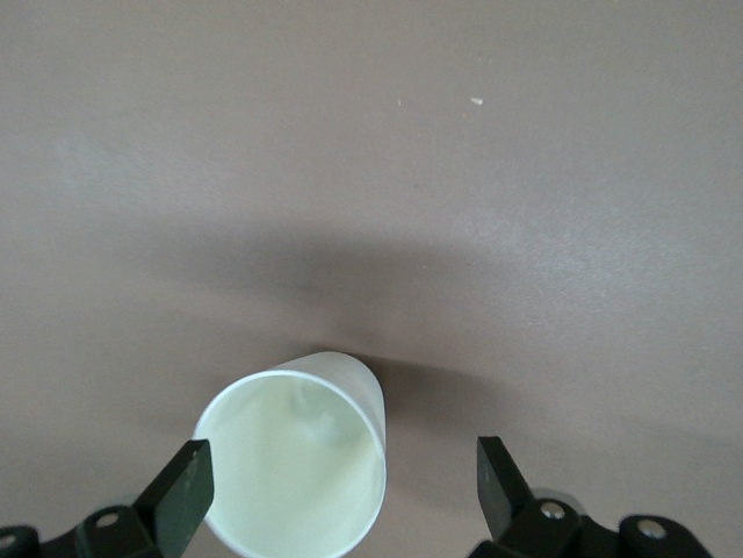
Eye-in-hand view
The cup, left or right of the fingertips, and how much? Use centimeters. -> Left 3.0 centimeters.
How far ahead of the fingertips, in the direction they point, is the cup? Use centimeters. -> About 7.1 centimeters.
